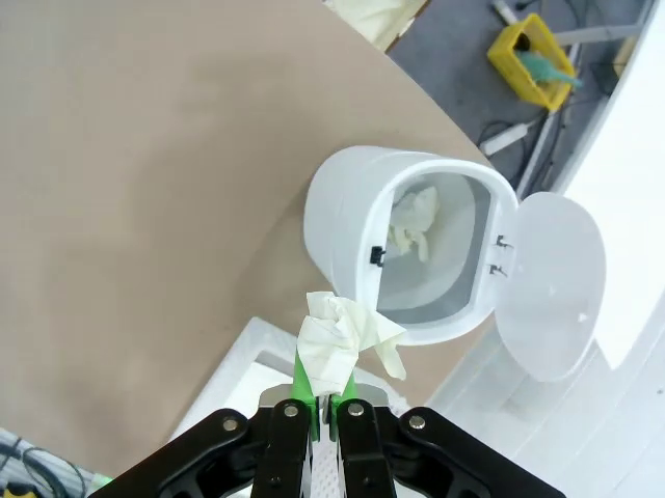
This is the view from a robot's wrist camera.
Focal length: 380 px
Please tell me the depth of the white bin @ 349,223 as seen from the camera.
9.4 in
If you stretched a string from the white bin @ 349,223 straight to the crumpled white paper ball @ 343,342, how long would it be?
4.7 in
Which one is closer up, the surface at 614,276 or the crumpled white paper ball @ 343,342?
the crumpled white paper ball @ 343,342
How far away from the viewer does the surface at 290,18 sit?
11.2 in
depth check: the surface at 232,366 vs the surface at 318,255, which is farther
the surface at 232,366
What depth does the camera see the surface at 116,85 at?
10.1 in
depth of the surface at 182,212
12.3 in
